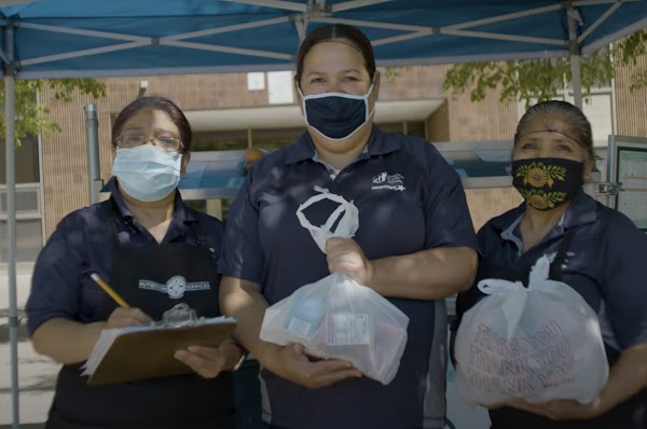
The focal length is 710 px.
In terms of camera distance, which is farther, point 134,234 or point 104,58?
point 104,58

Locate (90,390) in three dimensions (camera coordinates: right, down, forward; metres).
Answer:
(-0.73, 0.55, 2.21)

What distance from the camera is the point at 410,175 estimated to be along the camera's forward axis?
212 cm

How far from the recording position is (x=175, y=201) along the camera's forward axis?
2.55 metres

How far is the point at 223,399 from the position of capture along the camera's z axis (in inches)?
92.6

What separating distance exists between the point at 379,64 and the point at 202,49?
142 centimetres

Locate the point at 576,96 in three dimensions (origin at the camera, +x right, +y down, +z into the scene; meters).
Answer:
(1.88, -0.88, 5.24)

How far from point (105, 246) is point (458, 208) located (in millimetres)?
1137

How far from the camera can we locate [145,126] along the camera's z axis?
2477 mm

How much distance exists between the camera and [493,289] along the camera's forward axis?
7.00 feet

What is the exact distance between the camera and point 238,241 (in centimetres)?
215

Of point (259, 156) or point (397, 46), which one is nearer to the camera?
point (259, 156)

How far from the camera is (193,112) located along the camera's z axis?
55.2 feet

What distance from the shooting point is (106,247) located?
90.4 inches

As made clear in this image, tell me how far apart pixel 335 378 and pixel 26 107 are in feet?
30.1

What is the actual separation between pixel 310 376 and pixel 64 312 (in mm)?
841

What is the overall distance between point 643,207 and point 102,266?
341 centimetres

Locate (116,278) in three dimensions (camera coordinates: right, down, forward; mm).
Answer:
(-655, 203, 2236)

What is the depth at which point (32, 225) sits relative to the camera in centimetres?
1664

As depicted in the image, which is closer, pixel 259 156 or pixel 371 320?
pixel 371 320

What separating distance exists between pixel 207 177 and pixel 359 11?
176 cm

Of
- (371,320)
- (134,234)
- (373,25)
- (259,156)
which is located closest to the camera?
(371,320)

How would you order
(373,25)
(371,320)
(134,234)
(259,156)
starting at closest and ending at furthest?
(371,320) → (134,234) → (259,156) → (373,25)
